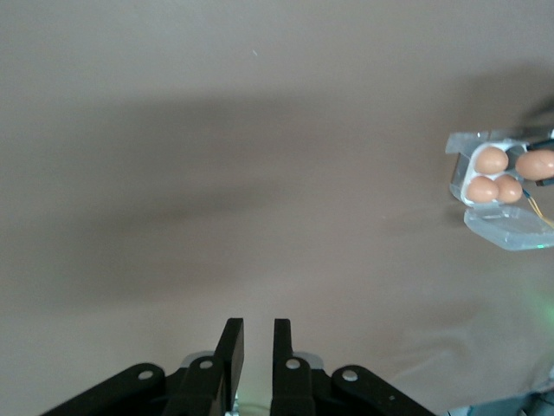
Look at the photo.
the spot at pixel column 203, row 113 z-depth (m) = 0.410
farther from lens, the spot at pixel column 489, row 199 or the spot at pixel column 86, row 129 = spot at pixel column 489, row 199
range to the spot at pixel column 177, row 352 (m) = 0.572
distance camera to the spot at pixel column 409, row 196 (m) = 0.533
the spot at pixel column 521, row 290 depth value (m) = 0.708
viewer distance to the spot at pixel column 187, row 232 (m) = 0.476
